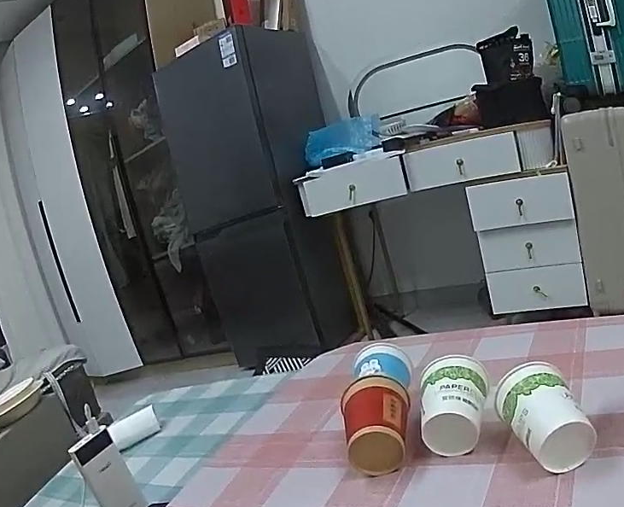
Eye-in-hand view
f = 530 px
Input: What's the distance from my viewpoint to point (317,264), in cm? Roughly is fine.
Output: Looks like 222 centimeters.
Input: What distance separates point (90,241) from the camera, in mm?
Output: Point (90,241) sits about 2847 millimeters away.
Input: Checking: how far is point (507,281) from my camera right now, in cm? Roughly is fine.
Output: Point (507,281) sits about 175 centimeters away.
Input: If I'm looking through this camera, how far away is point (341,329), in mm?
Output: It's about 2266 millimeters away.
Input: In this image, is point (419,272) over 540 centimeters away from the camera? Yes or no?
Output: No.
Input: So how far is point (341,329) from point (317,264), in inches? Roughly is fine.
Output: Around 12 inches, point to point.
